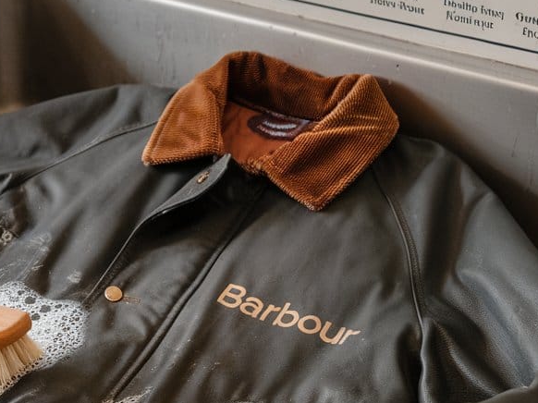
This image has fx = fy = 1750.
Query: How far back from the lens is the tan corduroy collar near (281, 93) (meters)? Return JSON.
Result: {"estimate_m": 1.62}
